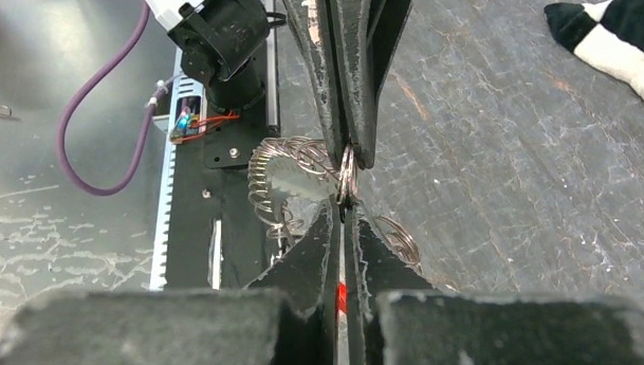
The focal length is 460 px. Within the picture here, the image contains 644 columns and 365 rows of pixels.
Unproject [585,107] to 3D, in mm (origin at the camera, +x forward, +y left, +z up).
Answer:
(494, -298, 85)

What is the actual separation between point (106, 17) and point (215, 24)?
12.20 inches

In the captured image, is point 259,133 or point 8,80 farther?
point 8,80

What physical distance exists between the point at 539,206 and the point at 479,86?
160 mm

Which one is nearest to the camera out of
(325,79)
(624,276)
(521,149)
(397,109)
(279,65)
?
(325,79)

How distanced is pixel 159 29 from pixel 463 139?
424mm

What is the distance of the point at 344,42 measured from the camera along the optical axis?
132 millimetres

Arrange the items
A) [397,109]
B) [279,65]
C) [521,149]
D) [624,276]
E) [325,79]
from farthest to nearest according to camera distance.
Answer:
[279,65]
[397,109]
[521,149]
[624,276]
[325,79]

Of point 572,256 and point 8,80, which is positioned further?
point 8,80

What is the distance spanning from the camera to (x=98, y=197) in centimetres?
50.1

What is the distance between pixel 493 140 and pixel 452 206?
95 mm

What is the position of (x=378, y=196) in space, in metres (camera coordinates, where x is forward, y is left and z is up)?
(0.471, -0.058, -0.014)

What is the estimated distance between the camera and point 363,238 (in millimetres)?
107

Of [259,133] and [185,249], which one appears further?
[259,133]

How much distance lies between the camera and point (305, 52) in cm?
13.9

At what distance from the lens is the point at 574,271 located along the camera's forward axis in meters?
0.415

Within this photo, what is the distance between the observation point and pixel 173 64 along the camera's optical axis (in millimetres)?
583

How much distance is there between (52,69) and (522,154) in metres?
0.586

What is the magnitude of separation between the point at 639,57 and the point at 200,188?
0.498 meters

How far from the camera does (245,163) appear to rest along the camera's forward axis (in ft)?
1.624

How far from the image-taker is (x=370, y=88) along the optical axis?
5.78 inches

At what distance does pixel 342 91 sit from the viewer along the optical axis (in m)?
0.139

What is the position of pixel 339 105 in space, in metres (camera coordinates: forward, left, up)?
(0.141, -0.006, 0.024)
